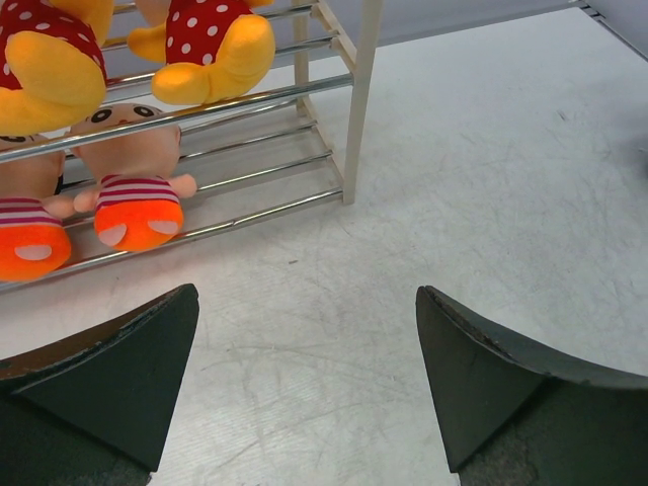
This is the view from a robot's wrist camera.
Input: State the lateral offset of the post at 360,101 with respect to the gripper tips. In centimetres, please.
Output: right: 3.7
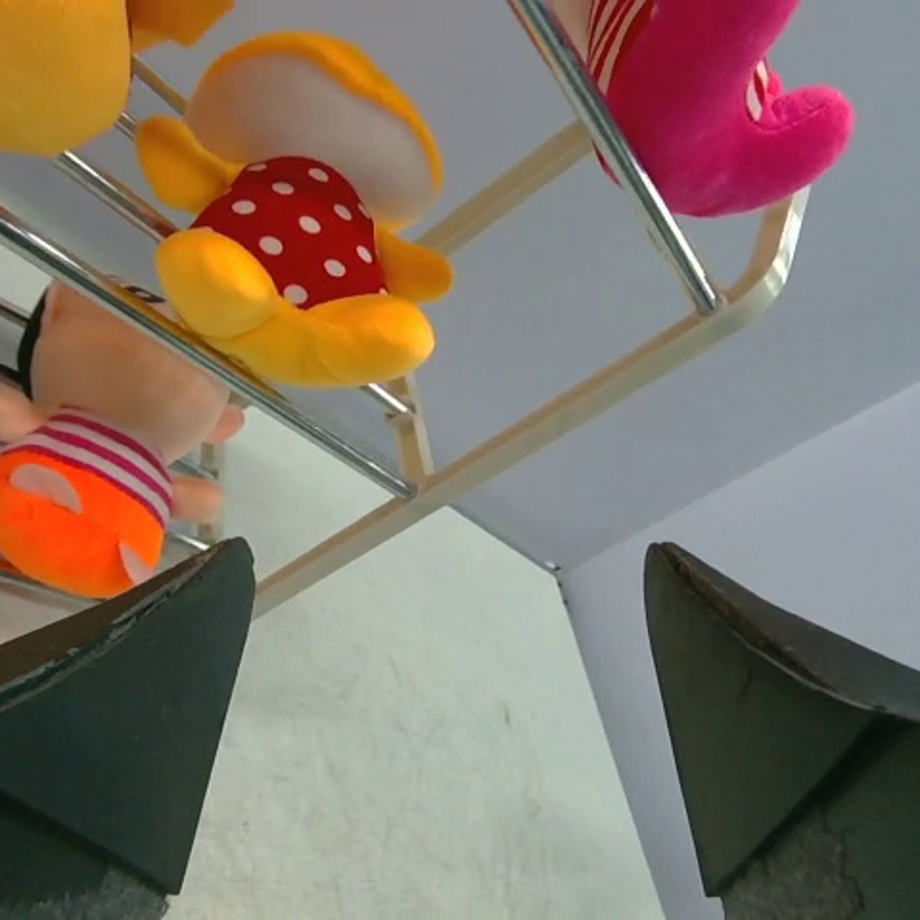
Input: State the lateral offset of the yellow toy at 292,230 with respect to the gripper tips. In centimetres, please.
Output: left: 6.5
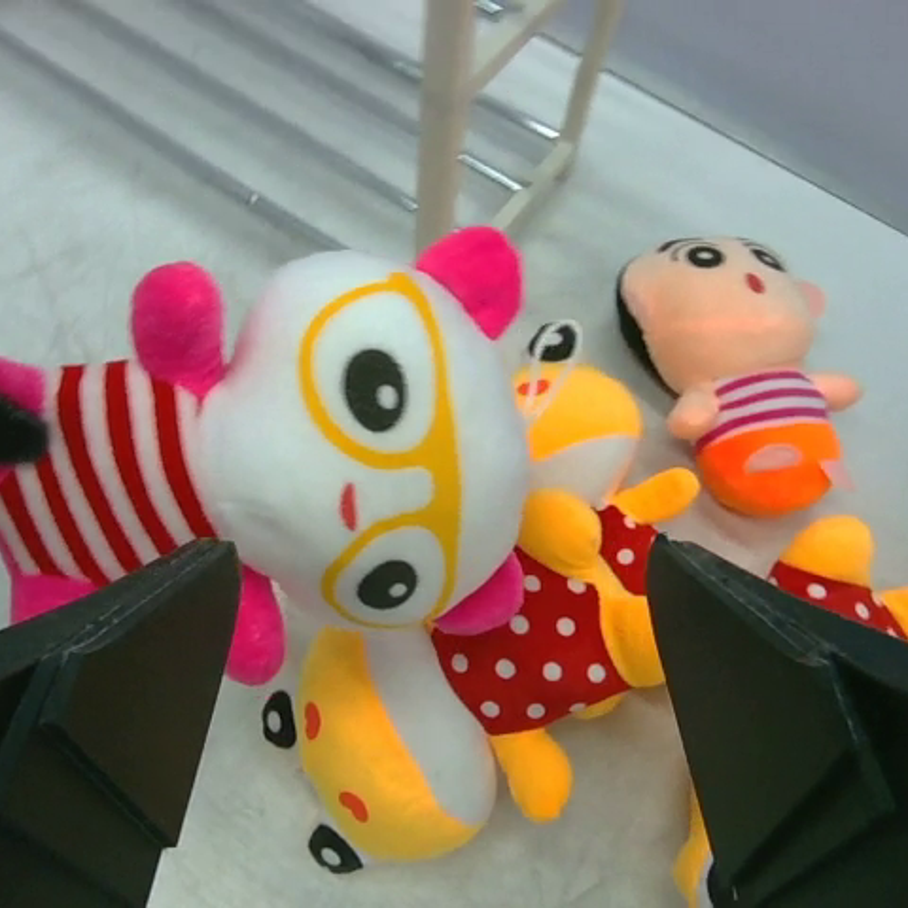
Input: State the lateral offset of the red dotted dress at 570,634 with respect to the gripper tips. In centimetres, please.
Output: right: 5.8
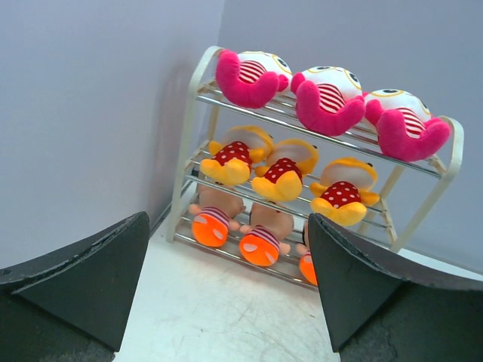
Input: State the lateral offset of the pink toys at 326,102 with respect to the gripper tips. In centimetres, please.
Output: right: 13.8
